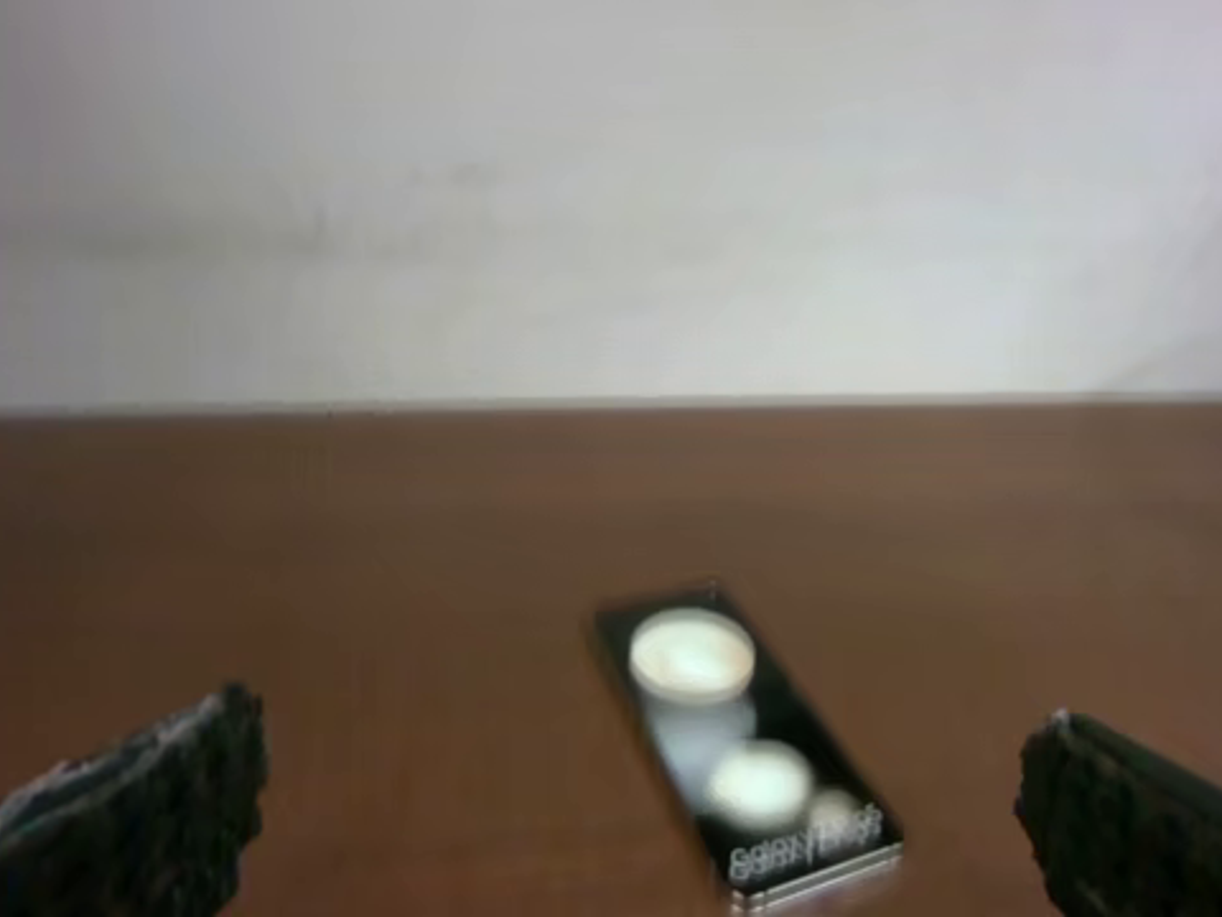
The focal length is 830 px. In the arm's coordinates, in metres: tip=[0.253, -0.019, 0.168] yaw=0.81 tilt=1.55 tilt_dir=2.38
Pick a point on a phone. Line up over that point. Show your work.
Phone: at (798, 829)
Where the gripper would land: below the image
Offset right in the image ≈ 0.052 m
Offset up in the image ≈ 0.135 m
Image right, in the arm's axes = (cos(yaw), sin(yaw)) = (cos(0.81), sin(0.81)) = (0.689, 0.724)
Image up, in the arm's axes = (-sin(yaw), cos(yaw)) = (-0.724, 0.689)
Move = offset right · image right + offset up · image up = 0.052 · (0.689, 0.724) + 0.135 · (-0.724, 0.689) = (-0.062, 0.131) m
Goal = tip + move = (0.253, -0.019) + (-0.062, 0.131) = (0.191, 0.112) m
Distance to move = √((-0.062)² + 0.131²) = 0.145 m
Already lined up (within 0.02 m)? 0.145 ≥ 0.02, so no
